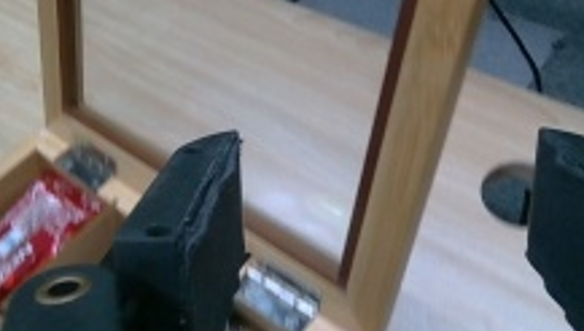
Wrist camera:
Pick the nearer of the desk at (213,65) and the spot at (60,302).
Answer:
spot at (60,302)
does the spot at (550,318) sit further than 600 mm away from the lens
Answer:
no
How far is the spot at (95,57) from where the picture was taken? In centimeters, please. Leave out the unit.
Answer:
31.2
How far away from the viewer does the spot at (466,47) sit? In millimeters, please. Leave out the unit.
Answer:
175
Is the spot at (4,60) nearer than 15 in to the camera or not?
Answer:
no
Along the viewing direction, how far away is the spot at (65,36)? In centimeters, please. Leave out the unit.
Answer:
30.9
